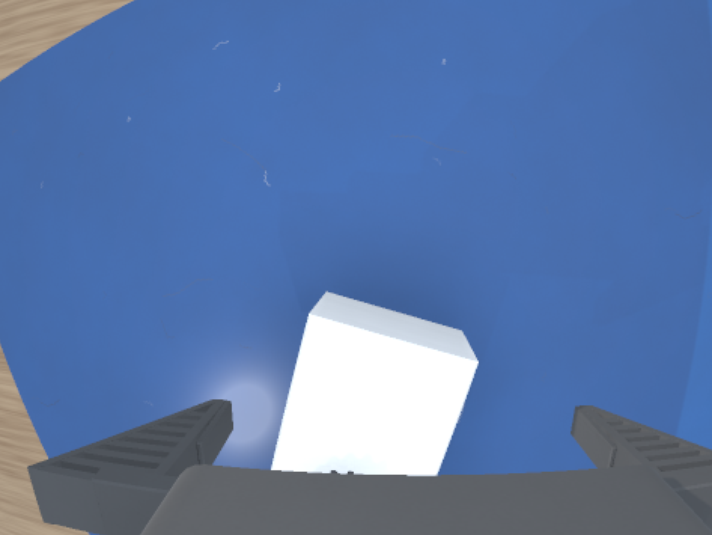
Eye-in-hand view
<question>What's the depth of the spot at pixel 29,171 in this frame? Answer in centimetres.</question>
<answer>19 centimetres</answer>
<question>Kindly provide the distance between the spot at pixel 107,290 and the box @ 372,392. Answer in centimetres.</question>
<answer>13 centimetres</answer>
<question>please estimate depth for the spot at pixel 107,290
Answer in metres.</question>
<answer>0.20 metres</answer>
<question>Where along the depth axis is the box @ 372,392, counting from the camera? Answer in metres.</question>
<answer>0.15 metres</answer>
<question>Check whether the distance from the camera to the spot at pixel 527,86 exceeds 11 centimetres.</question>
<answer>yes</answer>
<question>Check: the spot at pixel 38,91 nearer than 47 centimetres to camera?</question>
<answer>yes</answer>
